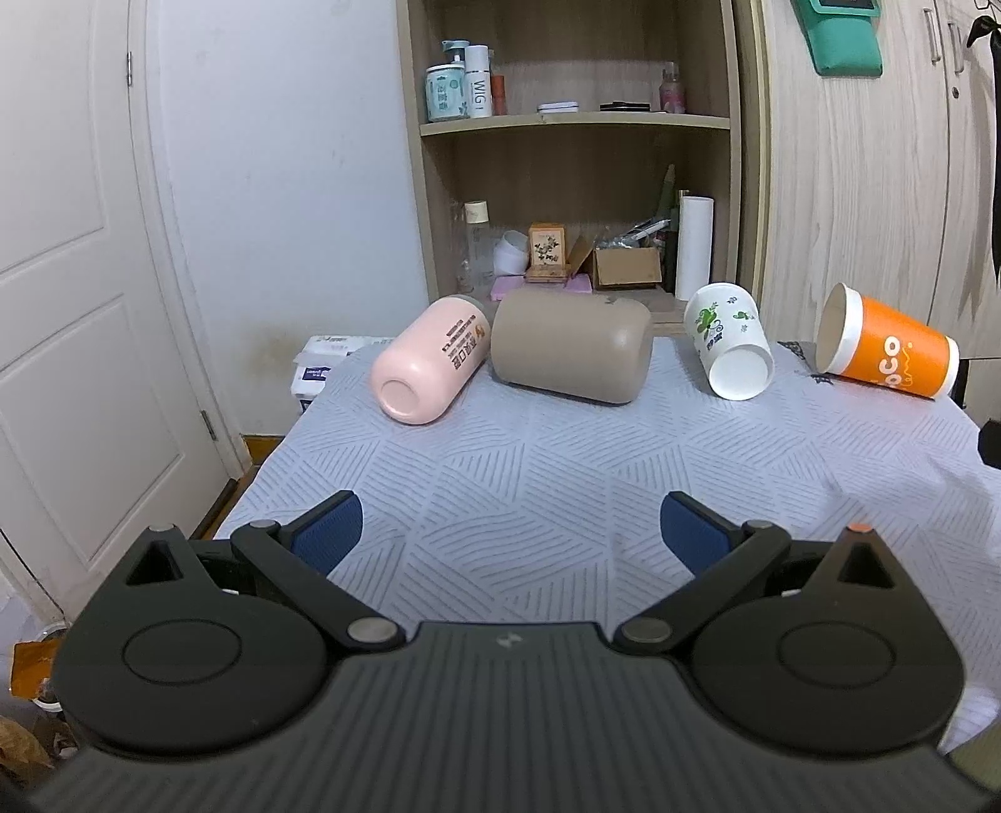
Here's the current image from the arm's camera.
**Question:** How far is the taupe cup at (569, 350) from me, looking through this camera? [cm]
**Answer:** It's about 31.3 cm away.

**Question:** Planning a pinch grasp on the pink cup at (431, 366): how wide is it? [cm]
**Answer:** I'd estimate 5.8 cm.

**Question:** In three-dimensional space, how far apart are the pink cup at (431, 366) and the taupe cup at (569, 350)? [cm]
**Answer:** Straight line: 9.3 cm.

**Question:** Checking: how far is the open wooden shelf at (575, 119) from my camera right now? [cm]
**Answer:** Roughly 58.3 cm from the viewpoint.

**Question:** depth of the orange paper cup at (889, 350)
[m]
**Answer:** 0.289 m or so.

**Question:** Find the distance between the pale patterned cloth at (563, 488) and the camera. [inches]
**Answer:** About 10.3 in.

